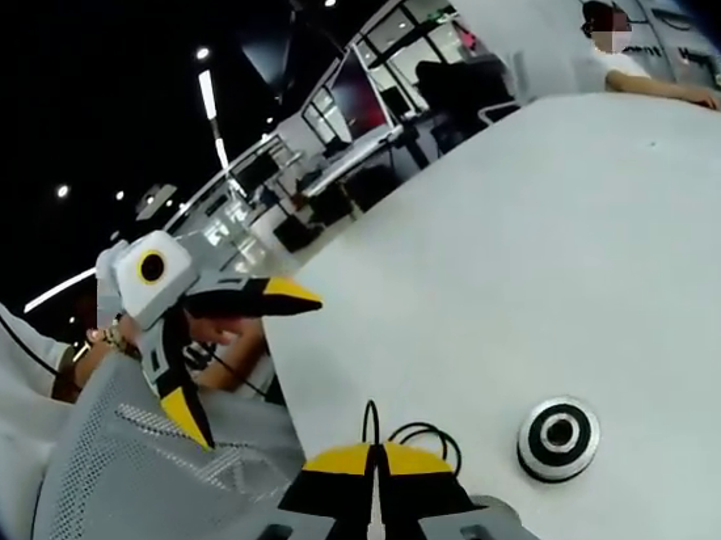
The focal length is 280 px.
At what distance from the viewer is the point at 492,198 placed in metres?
0.33

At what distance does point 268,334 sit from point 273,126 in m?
5.02

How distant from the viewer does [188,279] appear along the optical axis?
0.21m

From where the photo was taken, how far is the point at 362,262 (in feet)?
1.28

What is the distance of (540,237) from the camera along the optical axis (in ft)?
0.72

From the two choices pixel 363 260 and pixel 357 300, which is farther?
pixel 363 260

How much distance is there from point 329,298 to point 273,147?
4.83 metres

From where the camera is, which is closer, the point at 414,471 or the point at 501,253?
the point at 414,471

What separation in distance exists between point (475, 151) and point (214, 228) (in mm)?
4761

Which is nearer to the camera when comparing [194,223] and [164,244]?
[164,244]

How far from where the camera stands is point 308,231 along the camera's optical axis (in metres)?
3.55

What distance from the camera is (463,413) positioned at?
0.14m

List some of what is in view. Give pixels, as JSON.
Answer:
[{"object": "thin black rubber ring", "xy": [371, 422]}]

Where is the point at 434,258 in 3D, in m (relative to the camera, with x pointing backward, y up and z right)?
(-0.294, 0.013, 0.080)

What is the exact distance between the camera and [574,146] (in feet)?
1.06

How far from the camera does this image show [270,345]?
358 millimetres

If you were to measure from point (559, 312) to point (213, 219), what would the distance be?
16.672 ft

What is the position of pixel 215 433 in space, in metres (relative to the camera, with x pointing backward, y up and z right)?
(-0.190, -0.138, -0.132)
